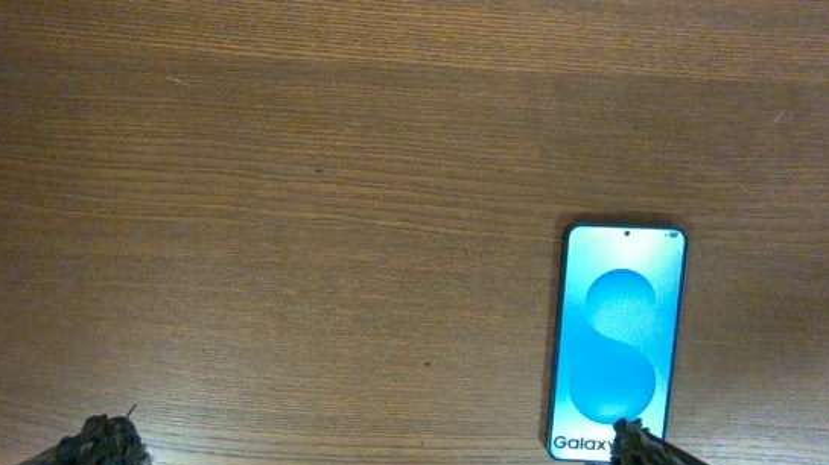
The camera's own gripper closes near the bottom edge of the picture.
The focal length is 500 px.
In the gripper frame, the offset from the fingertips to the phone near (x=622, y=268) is 151mm right, 62mm down and 213mm forward.
